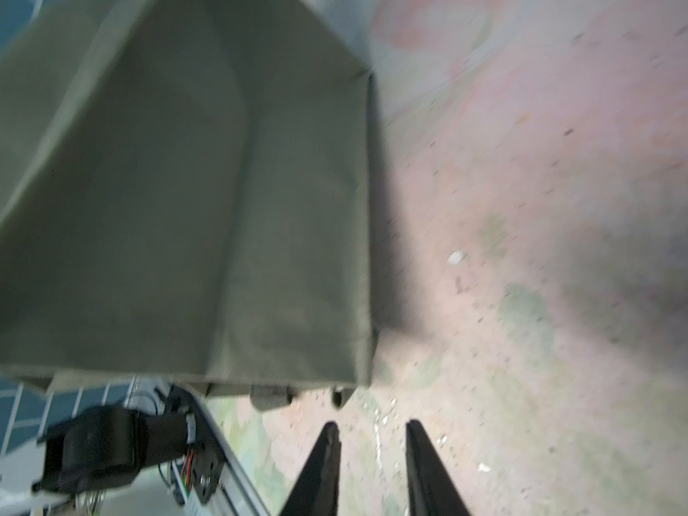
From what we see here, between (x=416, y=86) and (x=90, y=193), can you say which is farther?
(x=416, y=86)

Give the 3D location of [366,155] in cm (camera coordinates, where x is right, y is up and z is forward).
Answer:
(2.4, 9.4, 28.7)

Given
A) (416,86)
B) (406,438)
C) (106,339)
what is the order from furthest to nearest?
(416,86) → (106,339) → (406,438)

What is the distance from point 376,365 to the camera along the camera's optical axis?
252mm

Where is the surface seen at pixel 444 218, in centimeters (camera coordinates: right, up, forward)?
(8.4, 3.0, 23.5)

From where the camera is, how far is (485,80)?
0.233 m

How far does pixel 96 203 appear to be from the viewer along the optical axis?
0.521 ft

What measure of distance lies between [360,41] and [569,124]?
262 millimetres

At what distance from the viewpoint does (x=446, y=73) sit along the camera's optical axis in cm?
26.0

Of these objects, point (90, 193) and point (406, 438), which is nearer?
point (406, 438)

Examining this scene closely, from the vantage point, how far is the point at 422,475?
0.068 m

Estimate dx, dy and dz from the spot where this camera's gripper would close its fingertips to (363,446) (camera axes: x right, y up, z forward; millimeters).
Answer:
(10, -98, 152)

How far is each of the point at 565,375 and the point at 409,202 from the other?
16.6 cm

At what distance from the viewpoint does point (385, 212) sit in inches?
10.91

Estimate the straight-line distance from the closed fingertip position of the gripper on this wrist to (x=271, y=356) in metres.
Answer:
0.109

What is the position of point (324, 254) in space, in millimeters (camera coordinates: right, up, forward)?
(-14, 2, 227)

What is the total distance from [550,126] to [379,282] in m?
0.170

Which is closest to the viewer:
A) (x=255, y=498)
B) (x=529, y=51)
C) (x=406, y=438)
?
(x=406, y=438)

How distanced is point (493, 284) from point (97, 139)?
24.9cm

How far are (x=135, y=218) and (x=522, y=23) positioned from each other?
30.0cm

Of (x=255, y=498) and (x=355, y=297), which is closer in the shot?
(x=355, y=297)

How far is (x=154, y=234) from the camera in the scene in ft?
0.567

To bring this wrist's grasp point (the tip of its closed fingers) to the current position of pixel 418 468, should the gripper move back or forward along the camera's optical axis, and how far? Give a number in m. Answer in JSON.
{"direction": "back", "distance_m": 0.023}

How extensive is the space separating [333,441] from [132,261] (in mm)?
144

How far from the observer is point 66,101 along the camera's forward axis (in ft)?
0.526

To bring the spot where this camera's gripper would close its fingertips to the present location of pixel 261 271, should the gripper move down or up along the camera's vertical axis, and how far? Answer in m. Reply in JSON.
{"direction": "up", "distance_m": 0.044}

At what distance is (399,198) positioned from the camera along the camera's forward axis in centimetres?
26.9
